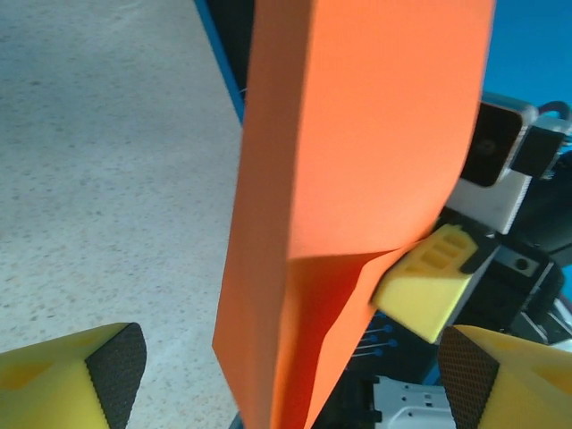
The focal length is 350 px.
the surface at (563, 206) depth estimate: 22.2 centimeters
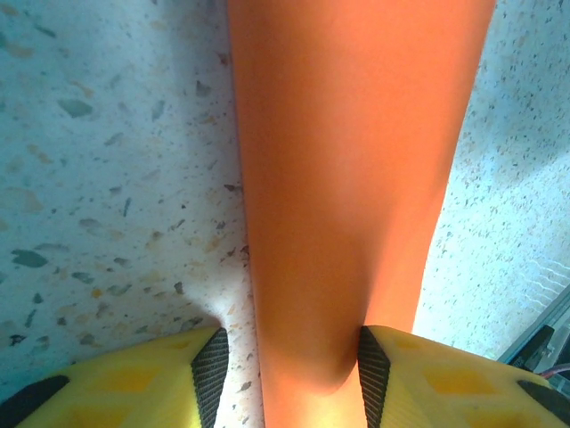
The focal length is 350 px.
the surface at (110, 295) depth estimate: 6.9 centimeters
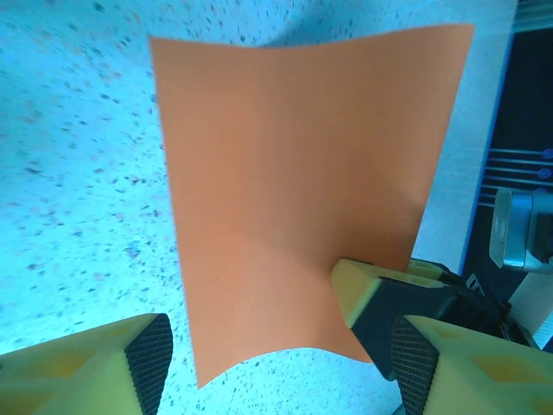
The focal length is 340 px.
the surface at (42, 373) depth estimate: 6.5 centimeters
